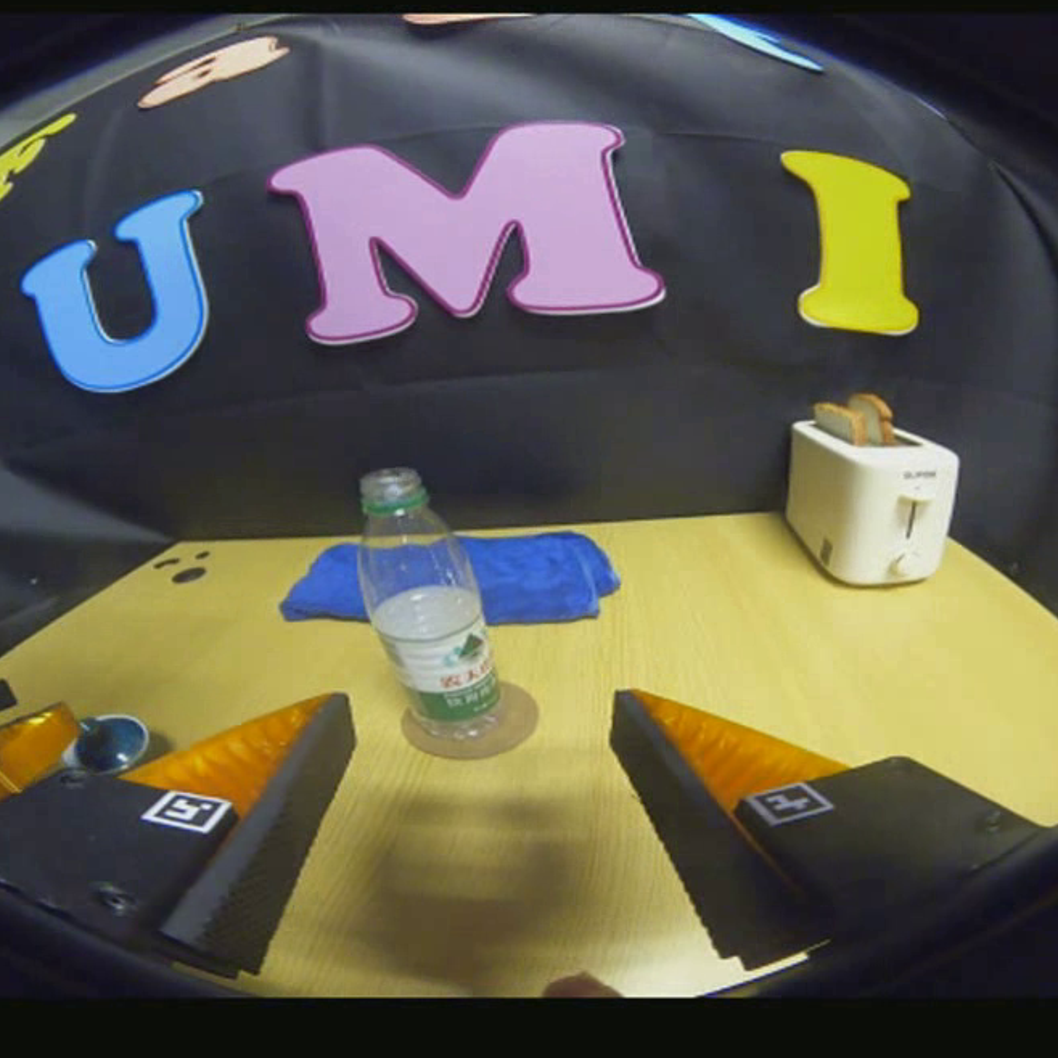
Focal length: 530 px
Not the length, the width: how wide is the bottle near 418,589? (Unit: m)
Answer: 0.062 metres
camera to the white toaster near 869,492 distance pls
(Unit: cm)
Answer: 38.1 centimetres
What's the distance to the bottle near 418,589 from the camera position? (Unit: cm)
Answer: 27.6 centimetres
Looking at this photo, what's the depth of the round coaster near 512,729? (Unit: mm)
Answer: 354 millimetres
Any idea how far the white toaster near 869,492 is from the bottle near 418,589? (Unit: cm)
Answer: 42.6 centimetres
